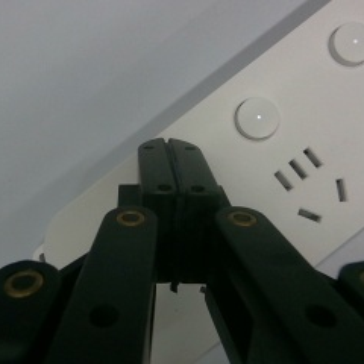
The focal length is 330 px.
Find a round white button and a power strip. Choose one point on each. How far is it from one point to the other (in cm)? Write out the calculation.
Round white button: pixel (257, 118), depth: about 11.1 cm
Power strip: pixel (307, 144), depth: about 11.1 cm
Difference in the image plane: about 1.9 cm
Depth difference = 11.1 - 11.1 = 0.0 cm
Total distance = sqrt(difference in the image plane^2 + depth difference^2) = sqrt(1.9^2 + 0.0^2) = 1.9 cm
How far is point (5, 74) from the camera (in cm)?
15.1
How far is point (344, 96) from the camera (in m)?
0.11
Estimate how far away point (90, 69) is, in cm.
15.0
